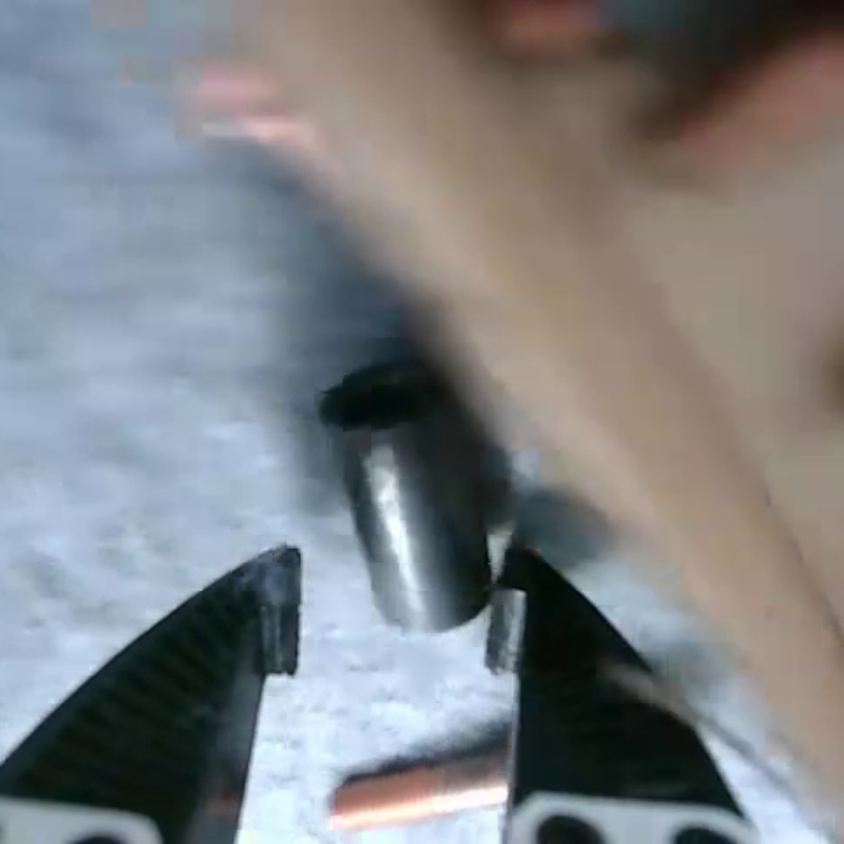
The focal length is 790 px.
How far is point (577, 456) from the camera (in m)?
0.106
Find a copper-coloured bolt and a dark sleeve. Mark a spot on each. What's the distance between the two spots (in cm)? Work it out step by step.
Copper-coloured bolt: pixel (417, 792), depth ≈ 15.5 cm
Dark sleeve: pixel (412, 510), depth ≈ 10.5 cm
Difference in the image plane ≈ 6.0 cm
Depth difference = 15.5 - 10.5 = 5.0 cm
Straight-line distance = √(difference in the image plane² + depth difference²) = √(6.0² + 5.0²) = 7.8 cm
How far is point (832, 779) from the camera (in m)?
0.134
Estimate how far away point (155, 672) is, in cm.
9.6
